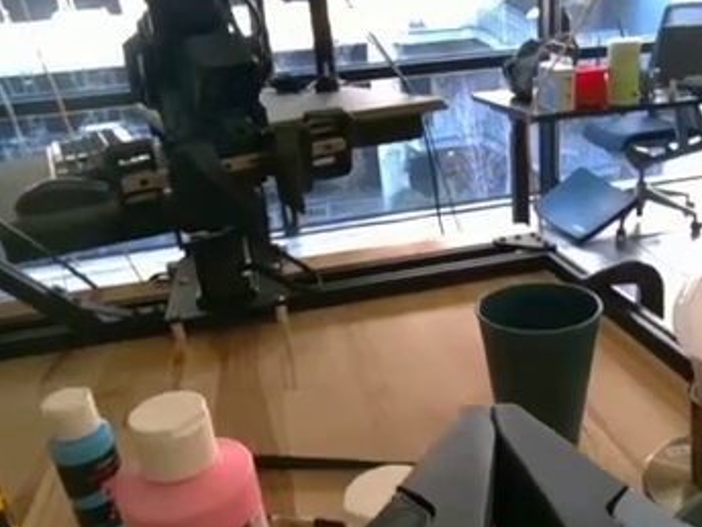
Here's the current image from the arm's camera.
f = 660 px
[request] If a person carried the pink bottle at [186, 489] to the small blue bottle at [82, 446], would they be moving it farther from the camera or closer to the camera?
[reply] Farther.
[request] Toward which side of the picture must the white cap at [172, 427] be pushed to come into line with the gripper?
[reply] Right.
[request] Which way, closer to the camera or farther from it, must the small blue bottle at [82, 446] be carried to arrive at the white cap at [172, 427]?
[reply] Closer.
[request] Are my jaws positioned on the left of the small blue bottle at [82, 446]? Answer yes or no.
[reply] No.
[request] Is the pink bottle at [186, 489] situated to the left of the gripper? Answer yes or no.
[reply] Yes.
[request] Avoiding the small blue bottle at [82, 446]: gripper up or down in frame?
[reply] Up.
